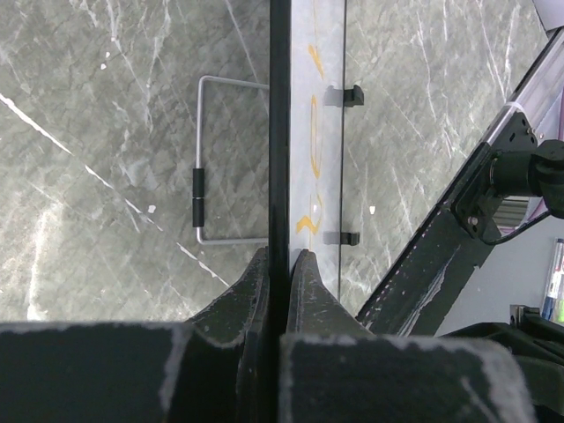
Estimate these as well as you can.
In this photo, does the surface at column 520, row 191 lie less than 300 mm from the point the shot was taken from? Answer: No.
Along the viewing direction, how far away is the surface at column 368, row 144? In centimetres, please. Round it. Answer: It's roughly 44 cm from the lens.
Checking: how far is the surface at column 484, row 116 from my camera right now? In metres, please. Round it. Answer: The surface at column 484, row 116 sits about 0.52 m away.
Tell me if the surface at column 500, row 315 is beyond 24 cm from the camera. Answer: Yes.
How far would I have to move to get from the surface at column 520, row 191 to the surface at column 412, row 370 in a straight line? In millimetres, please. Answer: My estimate is 557 mm.
